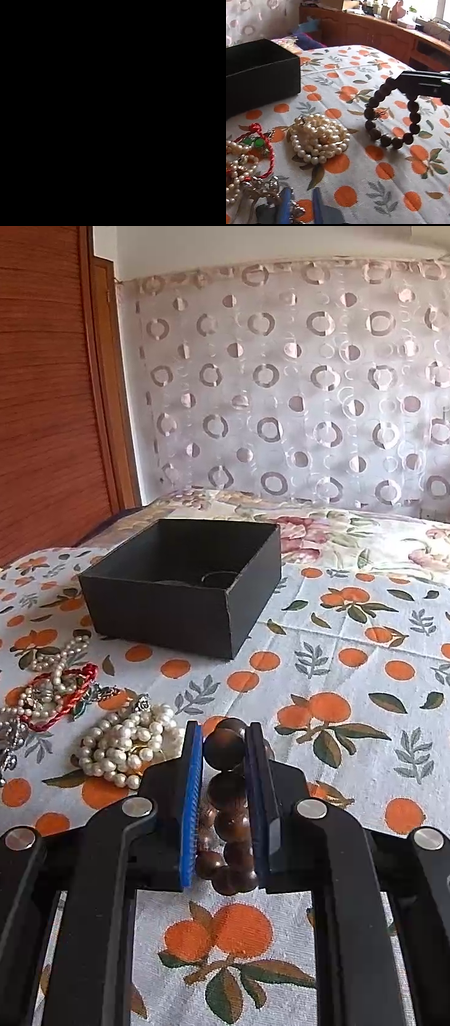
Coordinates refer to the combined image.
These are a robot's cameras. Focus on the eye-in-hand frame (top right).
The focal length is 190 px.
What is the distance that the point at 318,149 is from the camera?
0.179m

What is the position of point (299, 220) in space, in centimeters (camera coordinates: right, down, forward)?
(-2.8, 8.3, 12.3)

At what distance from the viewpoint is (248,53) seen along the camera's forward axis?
0.948 feet

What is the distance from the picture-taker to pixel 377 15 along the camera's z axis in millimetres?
1671

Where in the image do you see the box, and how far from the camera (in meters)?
(249, 76), 0.195 meters

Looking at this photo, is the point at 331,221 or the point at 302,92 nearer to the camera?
the point at 331,221

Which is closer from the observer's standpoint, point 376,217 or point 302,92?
point 376,217

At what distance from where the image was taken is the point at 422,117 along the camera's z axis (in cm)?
26.5

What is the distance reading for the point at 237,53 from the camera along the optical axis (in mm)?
275

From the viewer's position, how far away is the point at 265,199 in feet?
0.434

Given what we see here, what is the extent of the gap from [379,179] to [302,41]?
135.7cm

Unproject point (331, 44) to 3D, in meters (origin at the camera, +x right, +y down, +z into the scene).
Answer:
(-0.037, -0.727, 1.902)

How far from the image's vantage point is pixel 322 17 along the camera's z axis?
72.80 inches

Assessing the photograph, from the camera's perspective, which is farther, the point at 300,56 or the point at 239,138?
the point at 300,56

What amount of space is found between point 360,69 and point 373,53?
13.0 centimetres

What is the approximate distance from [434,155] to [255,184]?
0.205 metres

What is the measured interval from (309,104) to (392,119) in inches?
4.52

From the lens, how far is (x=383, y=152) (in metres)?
0.195

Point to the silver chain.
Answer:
[294, 213]
